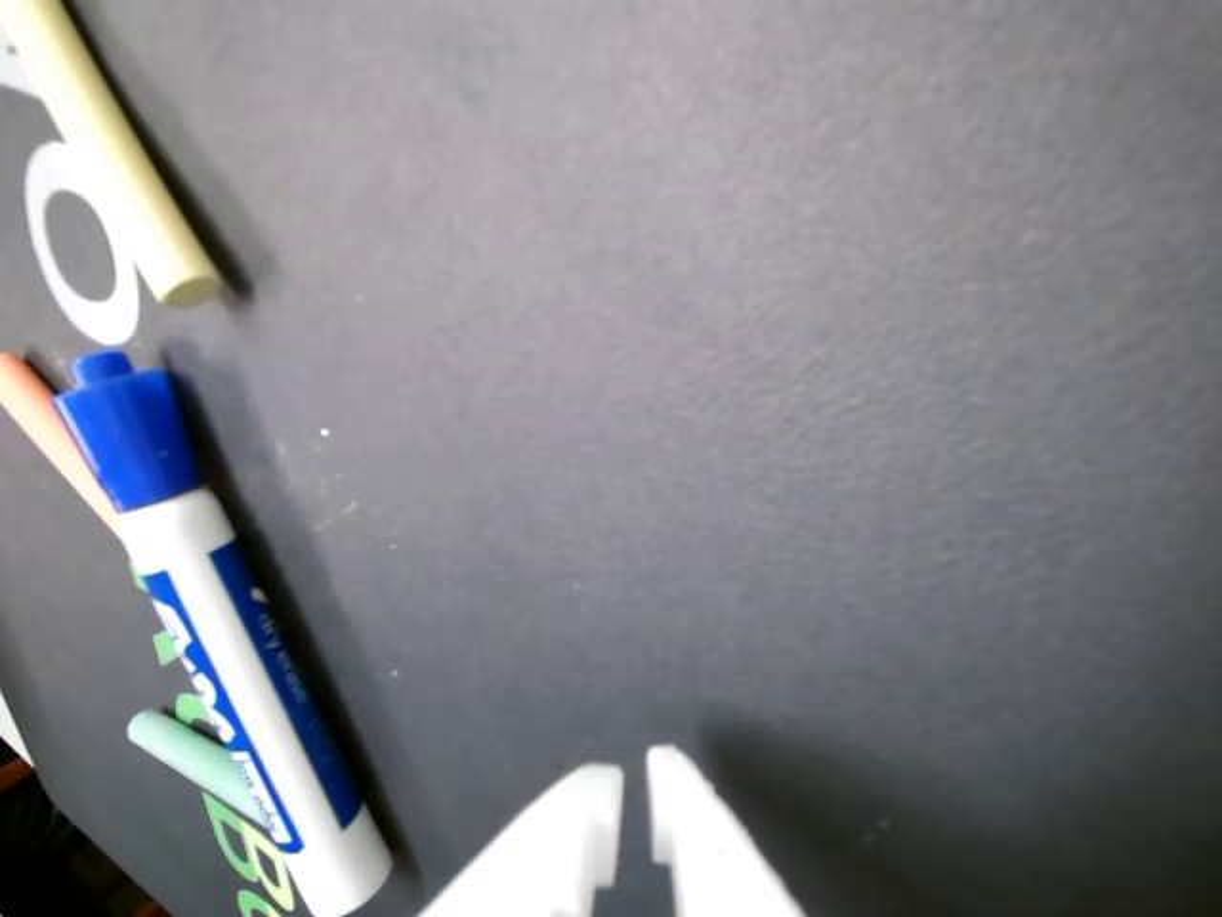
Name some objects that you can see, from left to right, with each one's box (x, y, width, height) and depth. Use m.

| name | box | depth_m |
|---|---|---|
| yellow chalk stick | [0, 0, 221, 308] | 0.101 |
| blue dry erase marker | [55, 350, 336, 567] | 0.118 |
| green chalk stick | [128, 711, 134, 114] | 0.172 |

